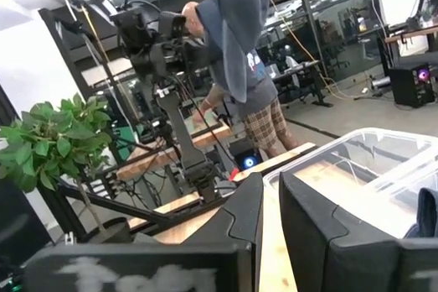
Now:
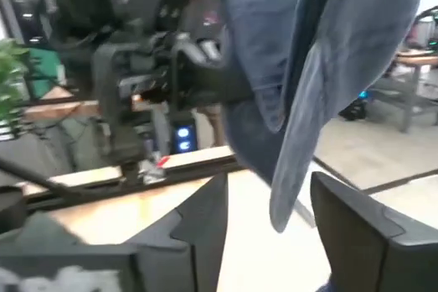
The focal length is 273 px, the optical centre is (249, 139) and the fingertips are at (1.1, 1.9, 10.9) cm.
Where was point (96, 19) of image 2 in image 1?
[140, 43]
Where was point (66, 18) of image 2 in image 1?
[128, 44]
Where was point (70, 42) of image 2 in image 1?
[133, 56]
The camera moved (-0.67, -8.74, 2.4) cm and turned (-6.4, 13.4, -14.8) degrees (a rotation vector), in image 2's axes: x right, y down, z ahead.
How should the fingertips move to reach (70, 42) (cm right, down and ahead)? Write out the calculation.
Same point in image 1: (133, 56)
Lens distortion: small
With the camera's turn undone = (133, 56) rotated by (6.4, -13.4, 14.8) degrees = (76, -34)
Parallax in y = -34 - 42 = -76 px
Pixels from centre = -34 - 139 = -173 px
Depth = (focal length * move down - pixels from centre * move ahead) / parallax = (273 * (-8.74) - (-173) * 2.4) / (-76) = (-2386.02 - (-415.2)) / (-76) = -1970.82 / (-76) = 25.9 cm
Right of the camera ~ -17.2 cm
Down from the camera ~ -9.4 cm
From the fingertips = (right, down, depth) - fingertips = (-17.2, -9.4, 25.9) - (1.1, 1.9, 10.9) = (-18.3, -11.3, 15.0) cm
Would the fingertips close on that exact spot? no
